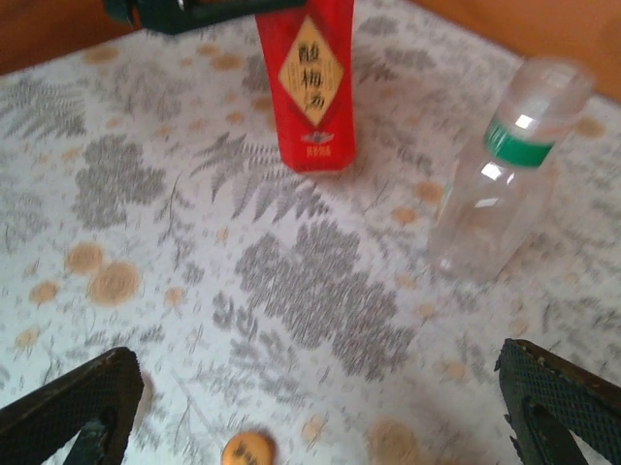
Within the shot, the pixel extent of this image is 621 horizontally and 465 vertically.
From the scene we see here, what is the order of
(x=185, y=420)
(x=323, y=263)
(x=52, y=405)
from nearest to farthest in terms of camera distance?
1. (x=52, y=405)
2. (x=185, y=420)
3. (x=323, y=263)

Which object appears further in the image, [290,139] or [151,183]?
[151,183]

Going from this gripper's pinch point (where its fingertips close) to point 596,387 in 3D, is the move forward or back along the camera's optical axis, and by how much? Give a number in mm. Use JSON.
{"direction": "back", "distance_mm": 30}

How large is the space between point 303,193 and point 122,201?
17.0cm

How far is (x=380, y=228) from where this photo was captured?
0.333 m

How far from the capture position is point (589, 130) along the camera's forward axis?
0.408 meters

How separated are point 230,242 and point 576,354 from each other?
10.91 inches

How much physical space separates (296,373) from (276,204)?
0.505 feet

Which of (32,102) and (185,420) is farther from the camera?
(32,102)

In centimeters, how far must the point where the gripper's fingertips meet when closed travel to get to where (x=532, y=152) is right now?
17.8

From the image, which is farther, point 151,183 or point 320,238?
point 151,183

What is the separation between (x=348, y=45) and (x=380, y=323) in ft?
0.634

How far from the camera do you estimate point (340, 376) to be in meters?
0.260

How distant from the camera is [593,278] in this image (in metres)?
0.302

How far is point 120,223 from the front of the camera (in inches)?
13.35

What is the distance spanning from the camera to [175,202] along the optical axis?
35.2cm

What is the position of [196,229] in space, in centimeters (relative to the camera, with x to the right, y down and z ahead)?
(-10.2, -0.6, 33.5)

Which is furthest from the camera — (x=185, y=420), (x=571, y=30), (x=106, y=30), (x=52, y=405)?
(x=106, y=30)

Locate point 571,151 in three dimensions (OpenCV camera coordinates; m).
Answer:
(0.270, -0.088, 0.389)

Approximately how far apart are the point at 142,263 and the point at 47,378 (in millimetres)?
102

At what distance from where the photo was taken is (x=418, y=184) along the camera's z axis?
36.2 centimetres

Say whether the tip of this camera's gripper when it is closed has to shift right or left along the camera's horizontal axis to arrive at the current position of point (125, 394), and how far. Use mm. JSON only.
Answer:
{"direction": "left", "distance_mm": 46}

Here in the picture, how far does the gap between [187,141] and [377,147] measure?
0.661ft

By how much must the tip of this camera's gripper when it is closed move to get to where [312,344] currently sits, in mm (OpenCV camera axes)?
(-1, 46, 177)

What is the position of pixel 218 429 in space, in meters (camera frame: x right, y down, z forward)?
(-0.060, 0.124, 0.241)

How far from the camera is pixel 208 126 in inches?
16.36

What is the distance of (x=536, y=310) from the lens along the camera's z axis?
0.940ft
